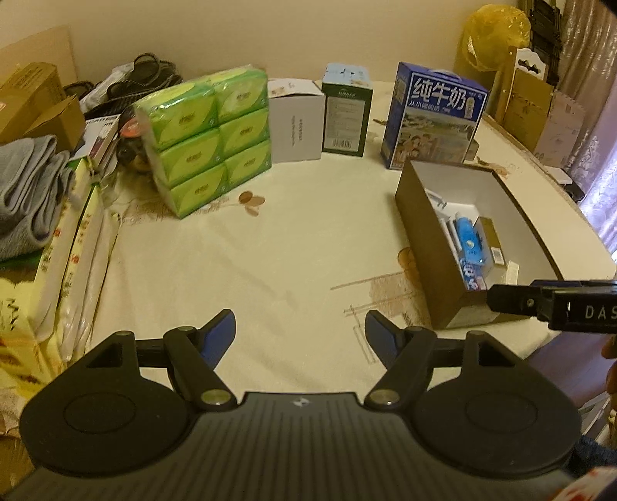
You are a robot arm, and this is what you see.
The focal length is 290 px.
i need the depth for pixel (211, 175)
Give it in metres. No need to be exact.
0.57 metres from the camera.
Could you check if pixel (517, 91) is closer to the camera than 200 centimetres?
yes
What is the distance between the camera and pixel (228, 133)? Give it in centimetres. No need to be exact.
I'd say 55 centimetres.
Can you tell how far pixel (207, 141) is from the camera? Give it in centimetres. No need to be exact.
It's about 52 centimetres away.
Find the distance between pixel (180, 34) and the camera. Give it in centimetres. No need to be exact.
Roughly 92 centimetres.
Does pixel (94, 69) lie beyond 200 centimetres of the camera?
no
